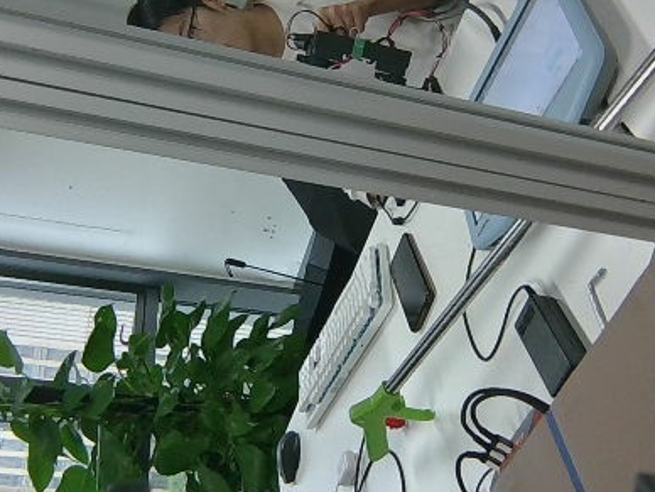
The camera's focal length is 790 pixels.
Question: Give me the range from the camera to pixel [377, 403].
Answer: Approximately 99.8 centimeters

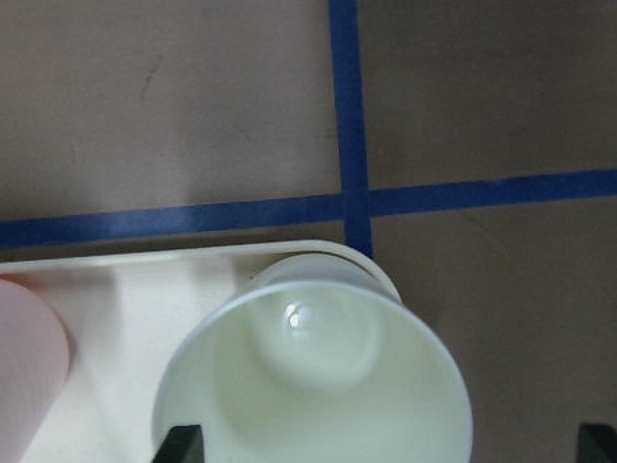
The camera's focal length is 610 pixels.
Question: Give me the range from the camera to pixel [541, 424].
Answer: Approximately 23.9 centimeters

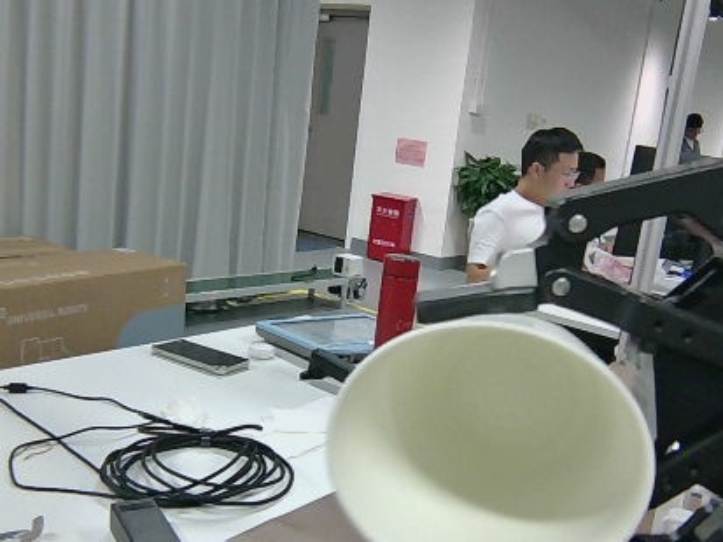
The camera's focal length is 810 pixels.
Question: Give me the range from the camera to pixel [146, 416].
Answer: Approximately 113.9 centimeters

